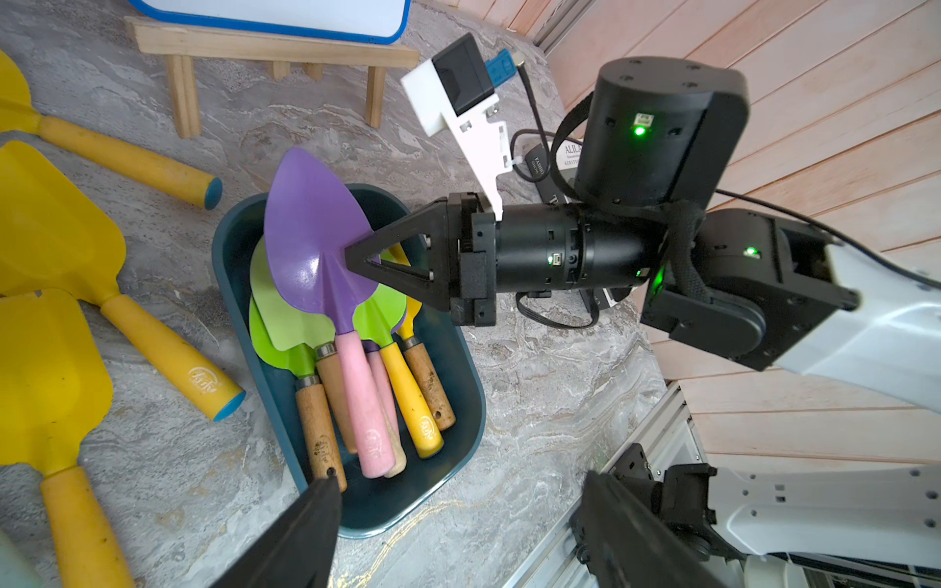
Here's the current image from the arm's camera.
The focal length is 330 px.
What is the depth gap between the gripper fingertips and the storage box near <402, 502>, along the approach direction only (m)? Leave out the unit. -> 0.10
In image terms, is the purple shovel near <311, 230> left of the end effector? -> yes
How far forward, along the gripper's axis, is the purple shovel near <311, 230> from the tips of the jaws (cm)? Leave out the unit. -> 14
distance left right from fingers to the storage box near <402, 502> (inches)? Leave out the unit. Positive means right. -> -2
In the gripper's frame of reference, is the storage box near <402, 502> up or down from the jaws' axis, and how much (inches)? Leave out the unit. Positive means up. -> -6
